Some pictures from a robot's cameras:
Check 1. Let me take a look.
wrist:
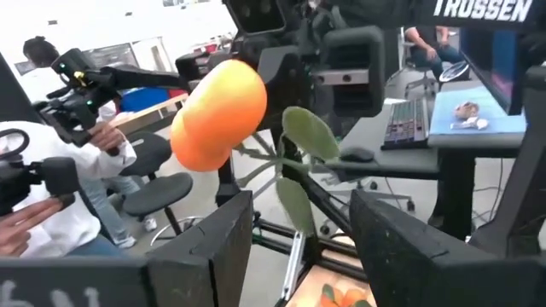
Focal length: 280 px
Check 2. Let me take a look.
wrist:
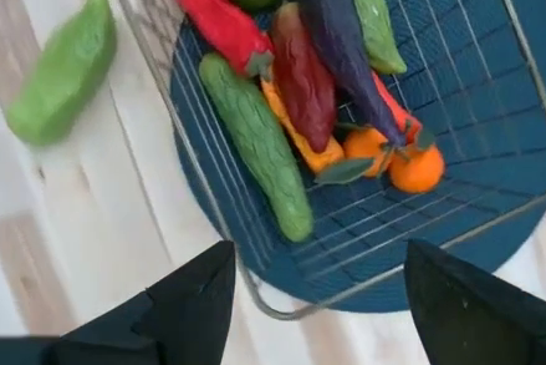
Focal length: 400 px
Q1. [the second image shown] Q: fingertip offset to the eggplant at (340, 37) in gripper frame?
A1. right 2.9 cm / up 5.7 cm / forward 22.0 cm

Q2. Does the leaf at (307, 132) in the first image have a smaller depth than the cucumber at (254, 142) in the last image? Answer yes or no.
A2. yes

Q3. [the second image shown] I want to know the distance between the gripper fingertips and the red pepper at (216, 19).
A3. 25.8 cm

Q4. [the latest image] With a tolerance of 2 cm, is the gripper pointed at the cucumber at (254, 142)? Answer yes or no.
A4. no

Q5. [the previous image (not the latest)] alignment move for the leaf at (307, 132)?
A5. right 0.9 cm / up 0.5 cm

